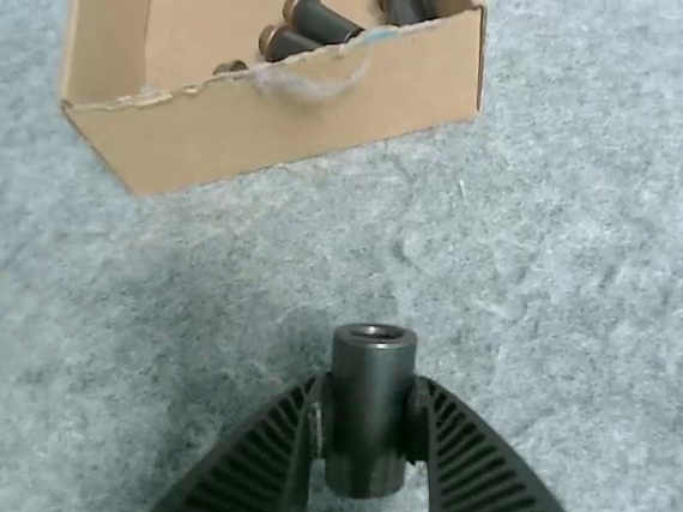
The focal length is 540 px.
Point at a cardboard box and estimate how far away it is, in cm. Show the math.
Pixel: (171, 126)
Opposite edges: (61, 97), (479, 97)
Size in the image = 479 - 61 = 418 px
Actual size ≈ 15.3 cm
Distance = focal length · actual size / size in the image = 540 · 15.3 / 418 = 19.8 cm
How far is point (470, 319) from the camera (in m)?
0.183
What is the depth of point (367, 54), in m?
0.190
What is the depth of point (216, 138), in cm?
20.7
